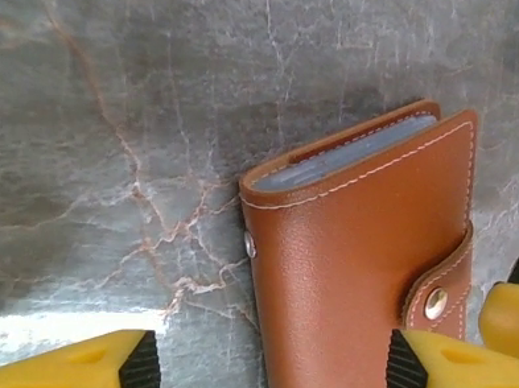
Need the left-right offset of the card holder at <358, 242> wrt the fingertips. No need to be exact.
2 centimeters right
Under 20 centimeters from my fingertips to the metal snap at <437, 298>? Answer yes or no.
yes
Let me know the depth of the card holder. No need to be exact.
13 centimeters
